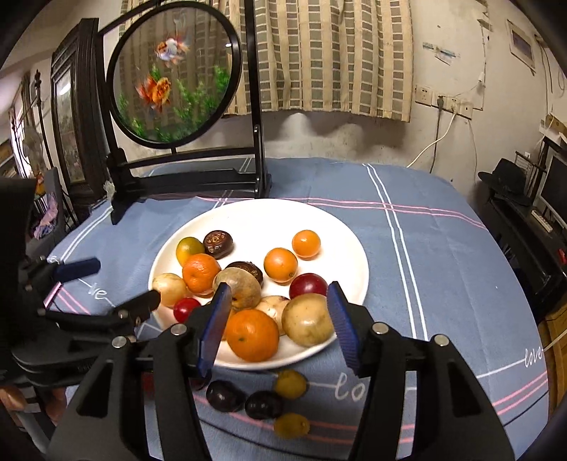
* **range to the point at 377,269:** 0.246m
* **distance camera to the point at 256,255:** 0.285m
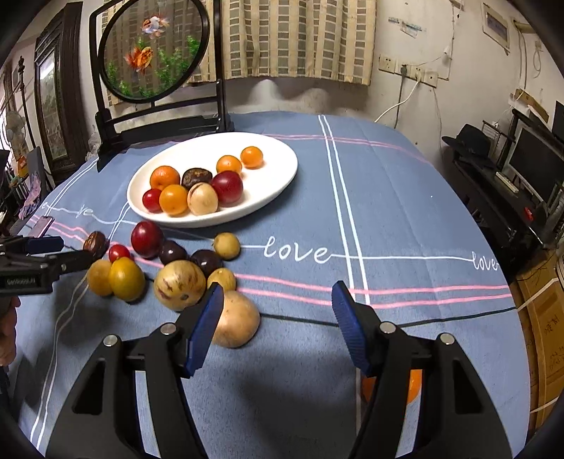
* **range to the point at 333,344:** 0.148m
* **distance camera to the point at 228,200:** 0.249m
